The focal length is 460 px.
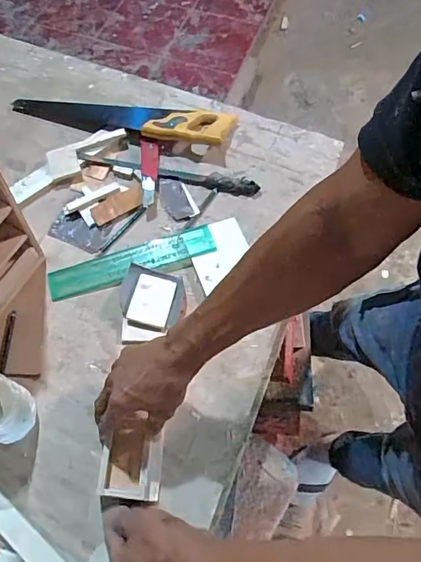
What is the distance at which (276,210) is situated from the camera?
721 mm

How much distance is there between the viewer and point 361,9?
1.94m

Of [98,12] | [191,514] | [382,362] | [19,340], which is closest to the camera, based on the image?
[191,514]

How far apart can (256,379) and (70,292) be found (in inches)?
11.40

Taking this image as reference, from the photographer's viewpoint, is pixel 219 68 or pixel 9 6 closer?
pixel 219 68

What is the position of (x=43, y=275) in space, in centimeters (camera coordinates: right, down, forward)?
(-25.2, -0.8, 67.4)

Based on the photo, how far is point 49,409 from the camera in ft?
1.98

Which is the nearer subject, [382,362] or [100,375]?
[100,375]

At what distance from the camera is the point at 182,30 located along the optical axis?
1.75 metres

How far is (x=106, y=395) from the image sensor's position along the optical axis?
54.2 cm

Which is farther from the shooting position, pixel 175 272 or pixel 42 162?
pixel 42 162

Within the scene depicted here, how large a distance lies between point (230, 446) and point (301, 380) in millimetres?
219

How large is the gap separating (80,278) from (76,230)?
0.08 m

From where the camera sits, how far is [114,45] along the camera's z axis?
1.74m

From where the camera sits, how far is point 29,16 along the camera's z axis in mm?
1889

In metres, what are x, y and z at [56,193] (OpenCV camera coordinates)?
(-0.258, -0.145, 0.735)

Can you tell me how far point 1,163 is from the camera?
76.1 centimetres

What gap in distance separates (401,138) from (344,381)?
115.7 centimetres

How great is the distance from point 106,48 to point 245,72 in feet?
1.89

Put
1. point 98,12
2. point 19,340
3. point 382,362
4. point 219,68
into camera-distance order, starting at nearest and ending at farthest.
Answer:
point 19,340, point 382,362, point 219,68, point 98,12

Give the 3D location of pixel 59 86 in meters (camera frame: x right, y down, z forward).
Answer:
(-0.297, -0.381, 0.838)

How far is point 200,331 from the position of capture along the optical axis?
1.565 feet

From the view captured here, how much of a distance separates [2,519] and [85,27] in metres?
1.88
